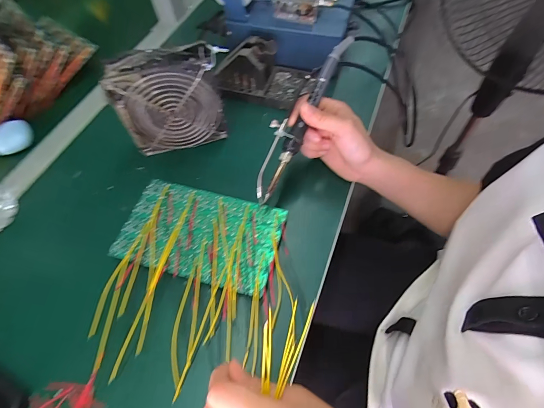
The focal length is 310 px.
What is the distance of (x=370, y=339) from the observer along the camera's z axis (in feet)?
1.43

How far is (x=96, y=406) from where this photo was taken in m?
0.27

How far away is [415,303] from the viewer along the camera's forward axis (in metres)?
0.41

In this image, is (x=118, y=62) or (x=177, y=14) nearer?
(x=118, y=62)

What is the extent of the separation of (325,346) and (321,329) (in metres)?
0.02

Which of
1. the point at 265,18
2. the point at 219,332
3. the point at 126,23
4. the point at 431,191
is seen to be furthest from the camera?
the point at 126,23

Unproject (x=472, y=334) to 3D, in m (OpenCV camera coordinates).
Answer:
(0.155, 0.101, 0.238)

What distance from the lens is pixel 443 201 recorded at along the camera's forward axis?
0.39m

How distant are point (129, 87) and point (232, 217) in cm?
18.0

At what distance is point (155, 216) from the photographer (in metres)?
0.36

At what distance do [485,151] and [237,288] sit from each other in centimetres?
143.6

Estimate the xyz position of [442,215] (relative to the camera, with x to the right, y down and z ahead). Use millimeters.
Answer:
(222, 15, 401)

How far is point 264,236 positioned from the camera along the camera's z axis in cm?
33.9

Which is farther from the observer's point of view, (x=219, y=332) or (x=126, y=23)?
(x=126, y=23)

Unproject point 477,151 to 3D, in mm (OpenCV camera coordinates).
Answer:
(893, -227, 1332)

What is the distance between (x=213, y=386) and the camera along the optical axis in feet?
0.63

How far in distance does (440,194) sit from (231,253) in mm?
269

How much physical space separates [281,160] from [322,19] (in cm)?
24.7

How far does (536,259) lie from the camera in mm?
219

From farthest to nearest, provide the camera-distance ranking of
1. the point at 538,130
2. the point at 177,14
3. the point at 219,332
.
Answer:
1. the point at 538,130
2. the point at 177,14
3. the point at 219,332

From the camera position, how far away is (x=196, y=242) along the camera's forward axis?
340 mm

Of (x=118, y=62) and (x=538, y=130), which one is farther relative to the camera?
(x=538, y=130)

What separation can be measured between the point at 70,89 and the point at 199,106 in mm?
300
